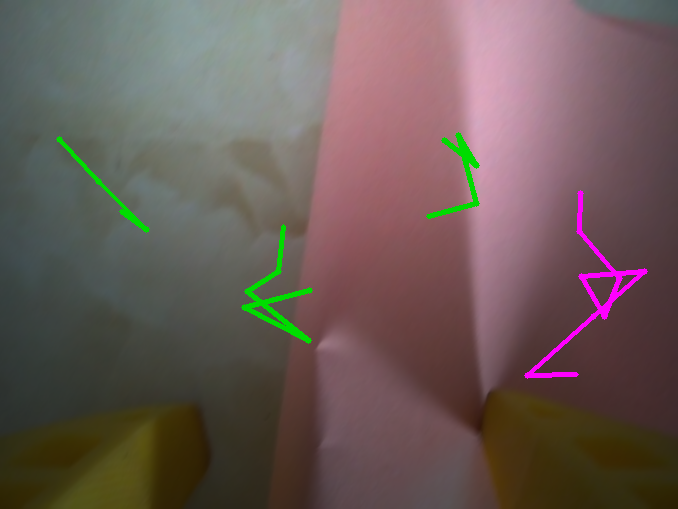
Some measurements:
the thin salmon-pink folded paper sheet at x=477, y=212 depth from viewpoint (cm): 9
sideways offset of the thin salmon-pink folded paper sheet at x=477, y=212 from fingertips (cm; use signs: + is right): 3
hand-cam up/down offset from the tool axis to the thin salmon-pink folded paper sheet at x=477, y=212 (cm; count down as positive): -4
